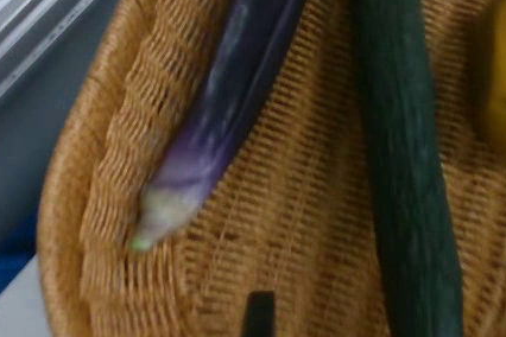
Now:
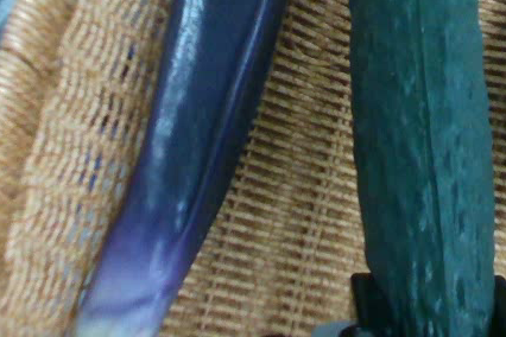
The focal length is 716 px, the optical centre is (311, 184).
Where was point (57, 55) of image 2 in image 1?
[155, 7]
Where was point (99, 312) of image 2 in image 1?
[163, 185]
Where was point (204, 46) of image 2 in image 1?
[251, 15]
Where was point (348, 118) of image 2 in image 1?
[344, 82]
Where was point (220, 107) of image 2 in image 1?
[258, 55]
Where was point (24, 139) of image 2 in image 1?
[129, 57]
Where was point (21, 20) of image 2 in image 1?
out of view
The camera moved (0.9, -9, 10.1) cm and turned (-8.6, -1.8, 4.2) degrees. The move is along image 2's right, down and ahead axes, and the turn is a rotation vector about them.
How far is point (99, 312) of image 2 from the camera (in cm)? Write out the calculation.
Same point in image 1: (163, 185)
Lens distortion: small
Without the rotation = (163, 185) rotated by (8.6, 1.8, -4.2) degrees = (181, 87)
Disparity in y = 87 - 312 = -225 px
Pixels from centre = 87 - 184 = -97 px
Depth = (focal length × move down - pixels from centre × move ahead) / disparity = (716 × (-9) - (-97) × 10.1) / (-225) = (-6444 - (-979.7)) / (-225) = -5464.3 / (-225) = 24.3 cm
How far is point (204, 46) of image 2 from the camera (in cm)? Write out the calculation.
Same point in image 1: (251, 15)
Lens distortion: small
Without the rotation = (251, 15) rotated by (8.6, 1.8, -4.2) degrees = (254, -99)
Disparity in y = -99 - 46 = -145 px
Pixels from centre = -99 - 184 = -283 px
Depth = (focal length × move down - pixels from centre × move ahead) / disparity = (716 × (-9) - (-283) × 10.1) / (-145) = (-6444 - (-2858.3)) / (-145) = -3585.7 / (-145) = 24.7 cm
